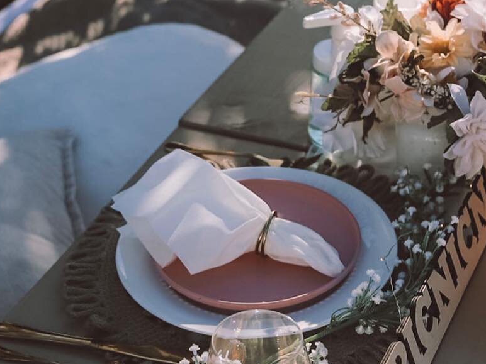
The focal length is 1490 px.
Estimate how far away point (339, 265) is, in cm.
134.3
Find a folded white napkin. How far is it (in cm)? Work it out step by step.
Position in the image: (212, 220)
Edges: (119, 193), (340, 261)
Size in pixels = √((340 − 119)² + (261 − 193)²) = 231 px
Physical size ≈ 20.7 cm
Distance from the camera = focal length × physical size ÷ size in pixels = 1490 × 20.7 ÷ 231 = 133.5 cm
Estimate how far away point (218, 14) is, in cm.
240.2
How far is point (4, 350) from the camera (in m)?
1.277
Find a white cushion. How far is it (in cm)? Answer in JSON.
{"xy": [99, 99], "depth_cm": 190.1}
